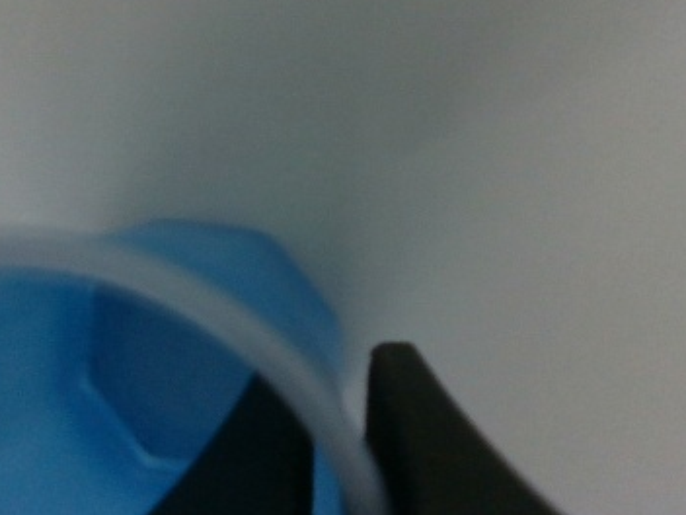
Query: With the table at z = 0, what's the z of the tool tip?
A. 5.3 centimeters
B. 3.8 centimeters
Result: B
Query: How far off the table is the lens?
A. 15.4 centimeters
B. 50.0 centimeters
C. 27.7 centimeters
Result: A
